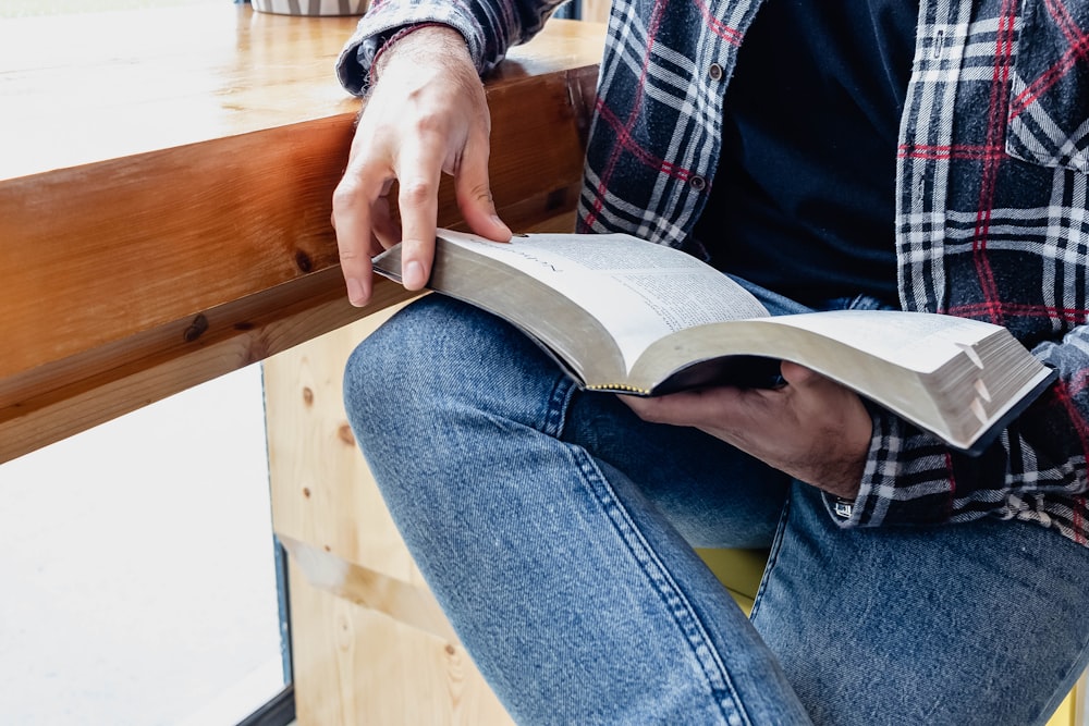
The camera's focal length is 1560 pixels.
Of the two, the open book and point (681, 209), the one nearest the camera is the open book.
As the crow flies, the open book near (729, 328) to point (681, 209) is 30.8 cm.
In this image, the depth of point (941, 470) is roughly 82.9 cm.
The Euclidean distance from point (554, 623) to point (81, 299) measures 27.7 cm.
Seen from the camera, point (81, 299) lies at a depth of 75.4 cm.
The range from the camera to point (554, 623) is 75.5 cm.
